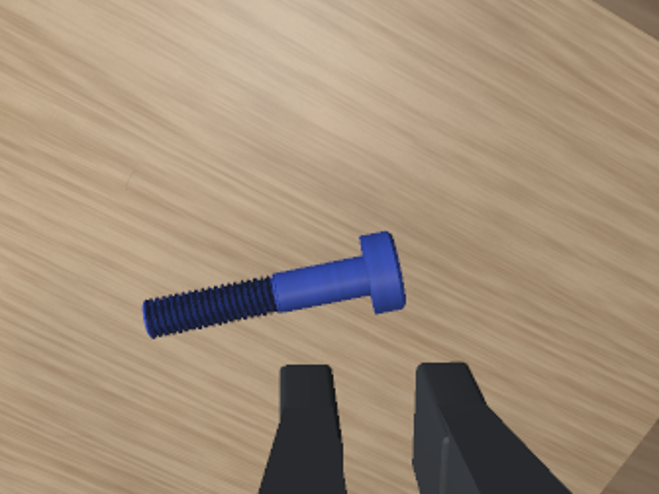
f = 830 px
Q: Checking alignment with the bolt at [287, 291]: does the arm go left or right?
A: left
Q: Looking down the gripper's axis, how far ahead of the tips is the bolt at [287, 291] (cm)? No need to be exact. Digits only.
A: 10
